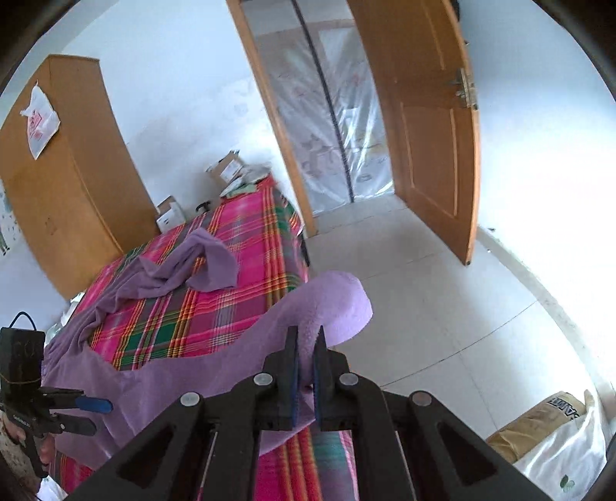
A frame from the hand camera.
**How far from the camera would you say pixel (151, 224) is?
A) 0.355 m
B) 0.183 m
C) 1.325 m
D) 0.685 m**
C)

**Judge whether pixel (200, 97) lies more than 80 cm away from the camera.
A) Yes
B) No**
A)

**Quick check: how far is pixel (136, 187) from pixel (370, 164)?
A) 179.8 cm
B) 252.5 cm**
A)

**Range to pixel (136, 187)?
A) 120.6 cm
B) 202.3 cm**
A)

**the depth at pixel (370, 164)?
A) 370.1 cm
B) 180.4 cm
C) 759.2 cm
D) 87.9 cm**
B)

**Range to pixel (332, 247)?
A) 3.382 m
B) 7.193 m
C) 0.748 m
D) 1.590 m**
D)

